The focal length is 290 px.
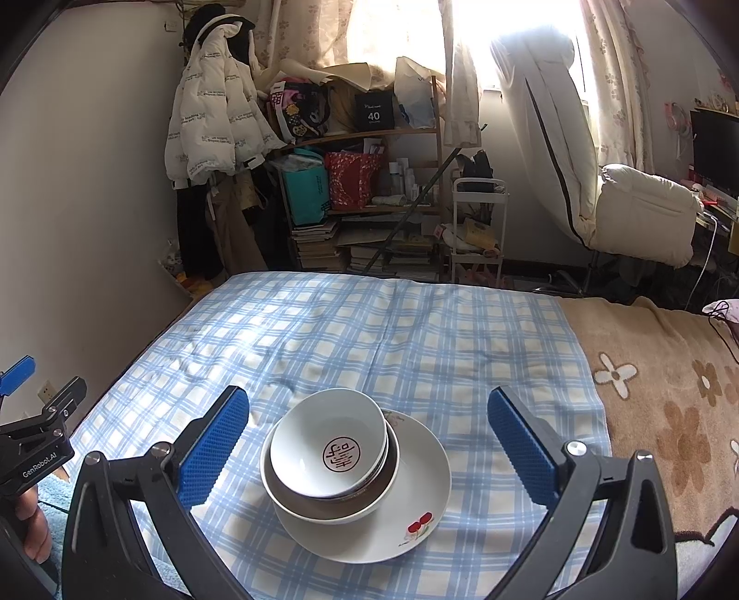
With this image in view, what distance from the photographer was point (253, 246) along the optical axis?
122.3cm

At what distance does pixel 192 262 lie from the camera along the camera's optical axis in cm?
112.1

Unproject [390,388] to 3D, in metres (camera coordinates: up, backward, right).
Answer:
(-0.113, -0.378, 0.029)

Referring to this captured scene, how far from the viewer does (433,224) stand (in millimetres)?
1171

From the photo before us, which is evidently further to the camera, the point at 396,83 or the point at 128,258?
the point at 128,258

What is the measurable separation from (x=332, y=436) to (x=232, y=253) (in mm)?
1175

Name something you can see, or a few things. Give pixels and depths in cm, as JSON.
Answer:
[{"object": "cluttered shelf", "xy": [365, 194], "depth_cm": 112.5}, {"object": "blue checked cloth", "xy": [397, 332], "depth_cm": 48.1}]

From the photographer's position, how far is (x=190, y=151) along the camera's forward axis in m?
0.719

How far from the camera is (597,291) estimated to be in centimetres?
102.5

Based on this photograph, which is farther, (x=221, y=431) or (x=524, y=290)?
(x=524, y=290)

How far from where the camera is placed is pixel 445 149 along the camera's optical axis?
37.54 inches

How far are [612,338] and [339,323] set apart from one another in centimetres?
51.7

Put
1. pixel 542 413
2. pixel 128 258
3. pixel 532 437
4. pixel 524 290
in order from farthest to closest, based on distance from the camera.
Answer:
pixel 524 290
pixel 128 258
pixel 542 413
pixel 532 437

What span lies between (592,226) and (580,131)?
27.7 centimetres

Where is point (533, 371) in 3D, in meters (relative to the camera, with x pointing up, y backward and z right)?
(-0.096, -0.361, 0.241)

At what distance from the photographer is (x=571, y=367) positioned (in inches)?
13.69

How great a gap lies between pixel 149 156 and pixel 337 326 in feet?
4.350

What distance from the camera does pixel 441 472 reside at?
25.1 centimetres
